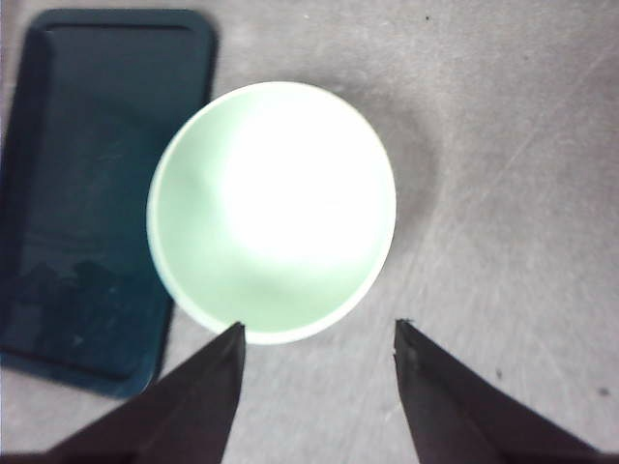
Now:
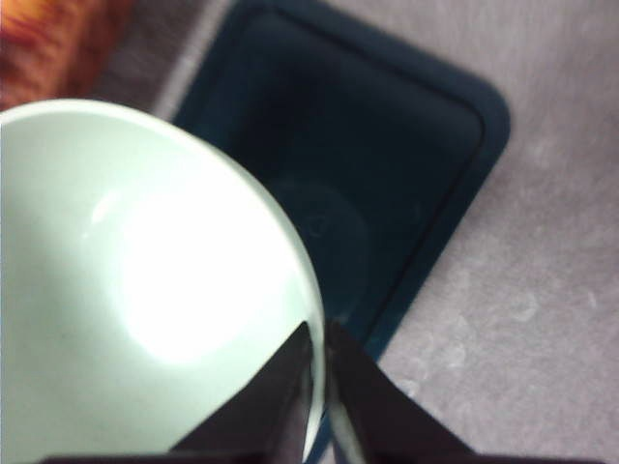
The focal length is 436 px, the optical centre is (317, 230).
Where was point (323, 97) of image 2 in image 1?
[98, 65]
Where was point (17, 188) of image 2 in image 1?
out of view
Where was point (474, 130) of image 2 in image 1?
[194, 42]
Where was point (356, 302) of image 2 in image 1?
hidden
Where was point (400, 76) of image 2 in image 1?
[139, 31]
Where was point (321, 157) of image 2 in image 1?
[108, 103]
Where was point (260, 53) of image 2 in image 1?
[54, 57]
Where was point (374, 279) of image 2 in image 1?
hidden
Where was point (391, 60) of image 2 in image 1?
[128, 23]
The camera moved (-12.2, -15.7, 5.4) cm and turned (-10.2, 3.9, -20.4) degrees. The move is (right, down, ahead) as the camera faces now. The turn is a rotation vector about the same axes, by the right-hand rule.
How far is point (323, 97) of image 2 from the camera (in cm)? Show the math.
Match in image 1: (98, 65)
Lens distortion: small
Without the rotation = (98, 65) rotated by (10.2, -3.9, 20.4) degrees = (131, -122)
Parallax in y = -122 - 97 = -219 px
Pixels from centre = -122 - 230 = -352 px
Depth = (focal length * move down - pixels from centre * move ahead) / parallax = (436 * (-15.7) - (-352) * 5.4) / (-219) = (-6845.2 - (-1900.8)) / (-219) = -4944.4 / (-219) = 22.6 cm
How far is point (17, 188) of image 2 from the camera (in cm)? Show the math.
Match in image 1: out of view, so can't triangulate
Depth ≈ 13.7 cm
